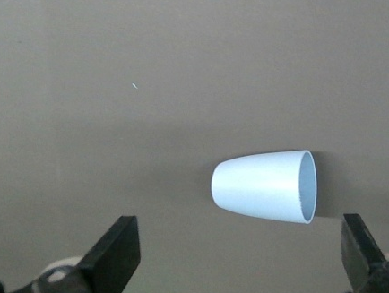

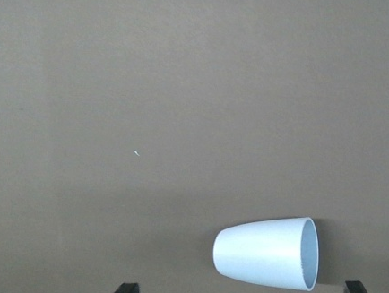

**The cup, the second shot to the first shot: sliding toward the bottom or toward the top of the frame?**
Toward the top

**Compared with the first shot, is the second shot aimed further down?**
No

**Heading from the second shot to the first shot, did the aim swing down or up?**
Down

